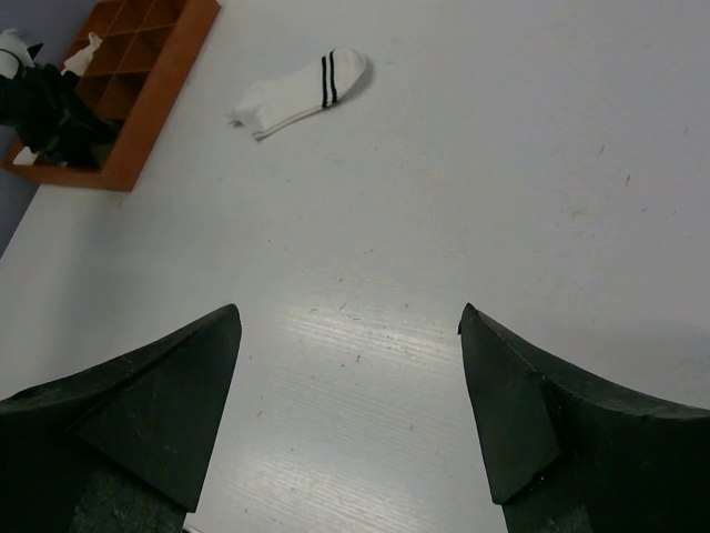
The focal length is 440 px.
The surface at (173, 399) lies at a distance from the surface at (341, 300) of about 32 centimeters.
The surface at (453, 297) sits 37 centimeters from the camera.
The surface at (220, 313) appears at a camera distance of 13 centimeters.
